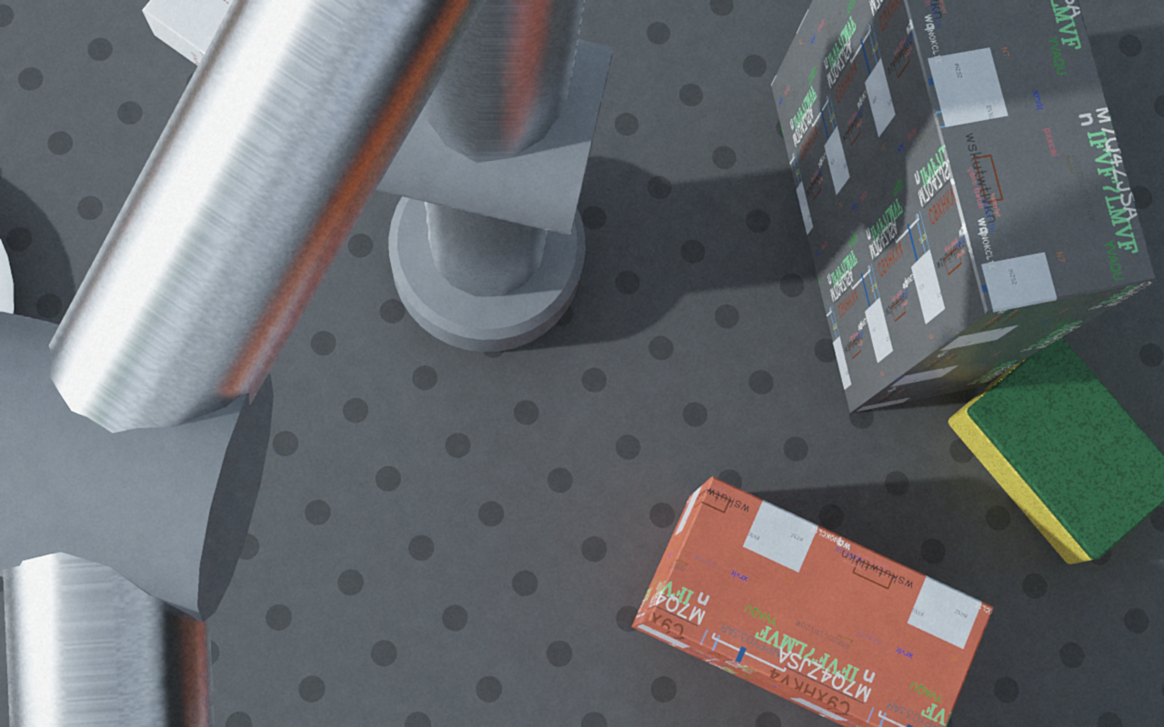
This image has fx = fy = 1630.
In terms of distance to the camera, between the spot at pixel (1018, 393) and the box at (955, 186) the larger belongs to the spot at pixel (1018, 393).
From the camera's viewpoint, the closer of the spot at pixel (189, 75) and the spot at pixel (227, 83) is the spot at pixel (227, 83).
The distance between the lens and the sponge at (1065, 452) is 725 millimetres.
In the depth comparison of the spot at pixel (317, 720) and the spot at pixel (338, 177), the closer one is the spot at pixel (338, 177).
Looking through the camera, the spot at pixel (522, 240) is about 646 millimetres away.
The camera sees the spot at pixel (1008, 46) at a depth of 576 millimetres.
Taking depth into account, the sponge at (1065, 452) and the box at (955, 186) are 208 millimetres apart.
